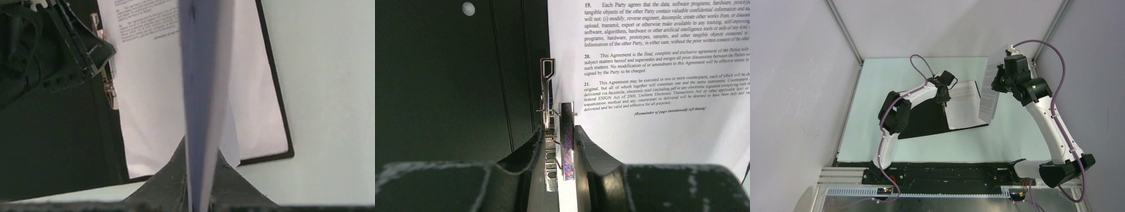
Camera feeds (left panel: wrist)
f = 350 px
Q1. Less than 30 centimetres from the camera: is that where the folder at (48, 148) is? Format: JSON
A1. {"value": false}

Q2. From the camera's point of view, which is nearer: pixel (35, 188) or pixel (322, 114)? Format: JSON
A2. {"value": "pixel (322, 114)"}

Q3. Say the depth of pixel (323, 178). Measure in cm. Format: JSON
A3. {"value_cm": 41.0}

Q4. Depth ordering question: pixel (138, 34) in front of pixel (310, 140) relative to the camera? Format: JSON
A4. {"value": false}

